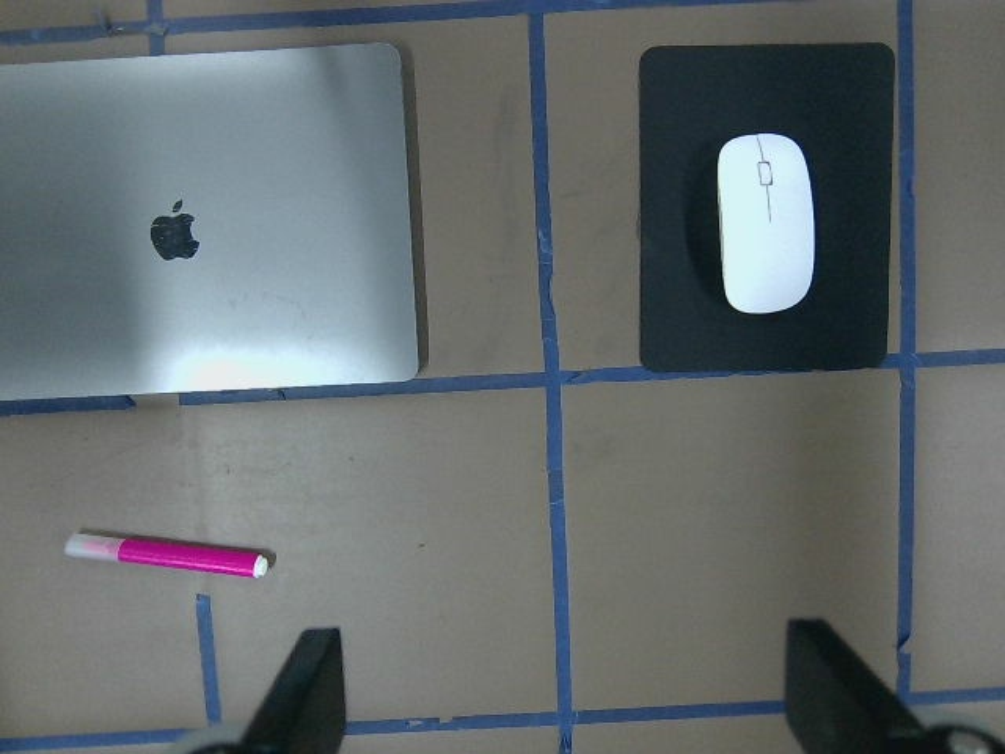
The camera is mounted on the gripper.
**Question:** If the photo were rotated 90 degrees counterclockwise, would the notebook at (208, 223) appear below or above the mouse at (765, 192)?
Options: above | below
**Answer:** below

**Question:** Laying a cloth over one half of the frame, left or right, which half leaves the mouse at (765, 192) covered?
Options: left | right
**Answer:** right

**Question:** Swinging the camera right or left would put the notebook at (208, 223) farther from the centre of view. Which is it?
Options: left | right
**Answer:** right

